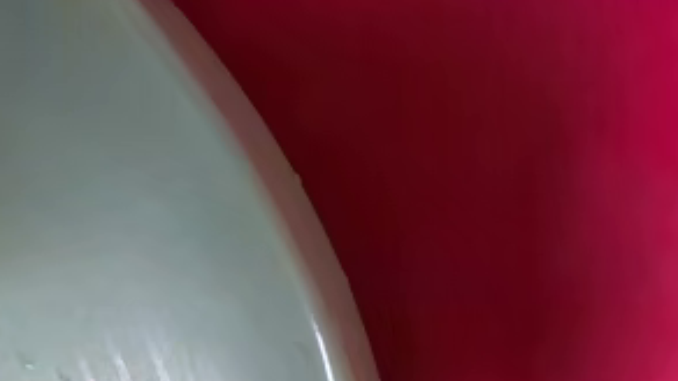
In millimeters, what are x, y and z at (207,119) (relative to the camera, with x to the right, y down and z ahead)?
(-15, -8, 92)

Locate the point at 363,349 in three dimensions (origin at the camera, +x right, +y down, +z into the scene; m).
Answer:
(0.003, 0.020, 0.094)

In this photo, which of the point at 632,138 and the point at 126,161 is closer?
the point at 632,138

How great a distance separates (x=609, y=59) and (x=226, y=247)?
0.052 meters

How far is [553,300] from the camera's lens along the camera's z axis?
3.25 inches

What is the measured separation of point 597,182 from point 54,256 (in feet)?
0.252

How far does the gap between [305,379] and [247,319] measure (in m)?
0.011

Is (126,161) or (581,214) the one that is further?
(126,161)

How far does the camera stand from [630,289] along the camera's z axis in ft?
0.257

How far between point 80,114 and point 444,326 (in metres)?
0.054

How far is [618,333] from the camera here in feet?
0.263

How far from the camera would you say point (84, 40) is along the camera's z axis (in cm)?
9.8

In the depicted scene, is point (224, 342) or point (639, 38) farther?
point (224, 342)

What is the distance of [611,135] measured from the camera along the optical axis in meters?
0.075

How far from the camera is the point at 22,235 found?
113 mm

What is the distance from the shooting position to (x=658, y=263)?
3.01 inches

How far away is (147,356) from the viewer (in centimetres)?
11.0

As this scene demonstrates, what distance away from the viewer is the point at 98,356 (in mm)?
114

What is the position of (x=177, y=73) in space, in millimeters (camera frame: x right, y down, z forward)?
(-19, -13, 92)
